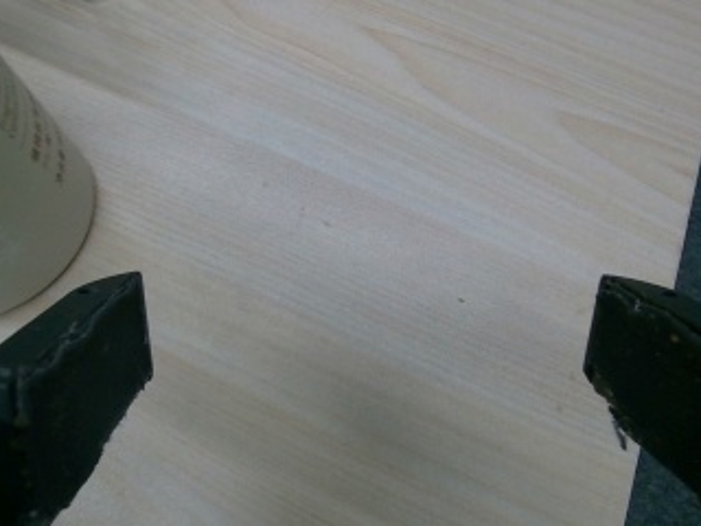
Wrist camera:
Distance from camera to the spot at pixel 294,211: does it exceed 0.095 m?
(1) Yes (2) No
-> 1
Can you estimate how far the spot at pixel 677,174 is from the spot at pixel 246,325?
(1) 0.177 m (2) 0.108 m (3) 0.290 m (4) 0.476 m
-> 1
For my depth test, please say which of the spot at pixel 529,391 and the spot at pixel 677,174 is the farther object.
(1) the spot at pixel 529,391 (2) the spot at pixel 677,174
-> 2
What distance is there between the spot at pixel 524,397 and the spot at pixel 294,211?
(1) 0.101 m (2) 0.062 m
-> 1
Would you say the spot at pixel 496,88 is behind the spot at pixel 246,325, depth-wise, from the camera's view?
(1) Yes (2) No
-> 1
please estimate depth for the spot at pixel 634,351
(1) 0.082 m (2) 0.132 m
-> 1
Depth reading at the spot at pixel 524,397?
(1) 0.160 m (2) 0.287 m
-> 1
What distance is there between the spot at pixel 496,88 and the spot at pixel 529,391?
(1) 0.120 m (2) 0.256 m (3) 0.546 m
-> 1
